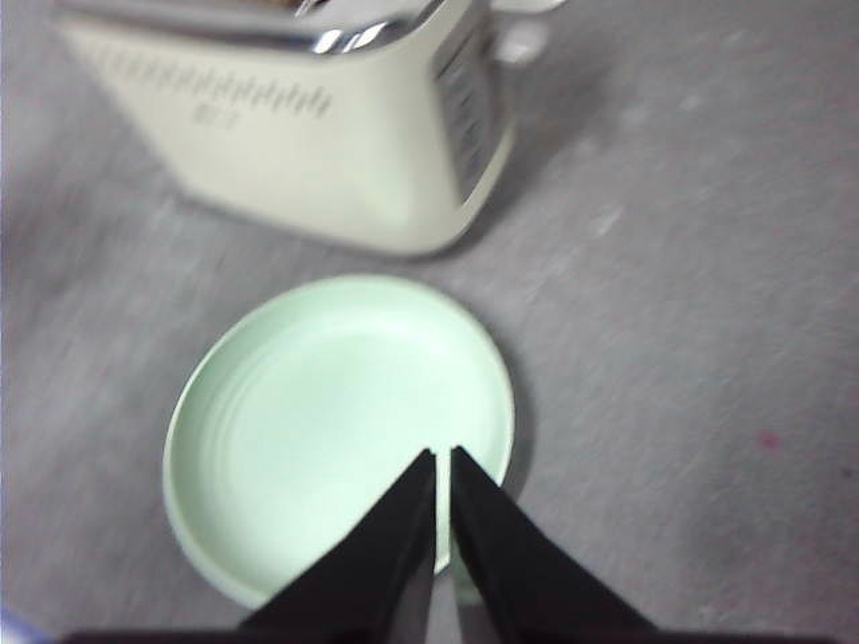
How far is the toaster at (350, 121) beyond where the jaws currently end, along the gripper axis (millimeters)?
219 mm.

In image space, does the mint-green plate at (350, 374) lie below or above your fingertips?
The mint-green plate at (350, 374) appears above the fingertips in the picture.

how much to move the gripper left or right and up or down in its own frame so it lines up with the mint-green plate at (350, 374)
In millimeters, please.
Move the gripper 56 mm left and 97 mm down.

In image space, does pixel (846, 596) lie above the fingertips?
No.

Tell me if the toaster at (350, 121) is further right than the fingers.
no

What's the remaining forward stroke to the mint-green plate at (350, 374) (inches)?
9.3 in in the pointing direction.

